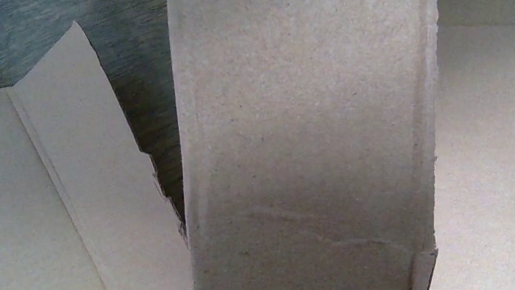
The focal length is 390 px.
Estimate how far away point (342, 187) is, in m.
0.07
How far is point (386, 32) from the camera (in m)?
0.07
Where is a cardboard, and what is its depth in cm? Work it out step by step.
Pixel: (303, 43)
Edge pixels: (184, 180), (432, 180)
Size in the image = 432 - 184 = 248 px
Physical size ≈ 4.6 cm
Depth = focal length · physical size / size in the image = 390 · 4.6 / 248 = 7.2 cm
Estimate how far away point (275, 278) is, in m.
0.07
